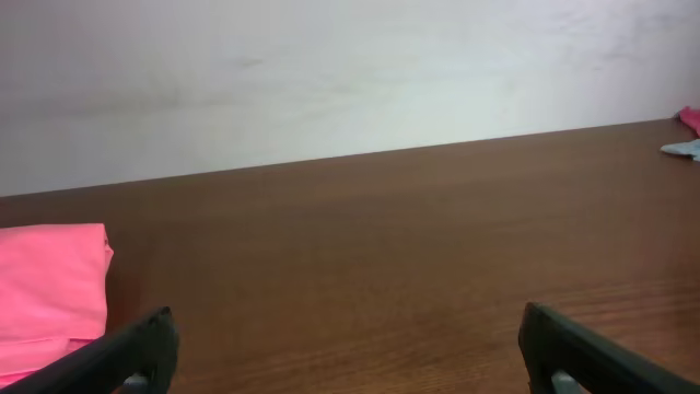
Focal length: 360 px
1. How far laterally do the gripper fingers have to travel to be aligned with the pink cloth at (55,255), in mm? Return JSON. Positive means right.
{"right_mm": -271}
